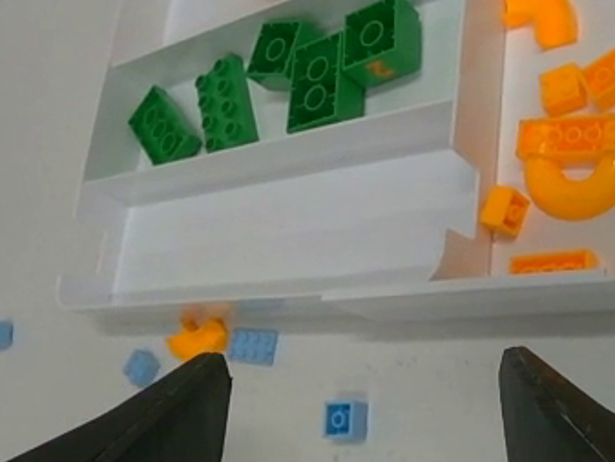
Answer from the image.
Prompt: If the arm must approach the light blue brick seen at (252,347) from the side without crossing over the orange curved lego seen at (537,2) in the image, should it come from the left or right?
Response: left

Prompt: Counting the light blue brick seen at (252,347) and the orange curved lego seen at (537,2), how many lie further right in the image than the orange curved lego seen at (537,2): none or one?
Response: none

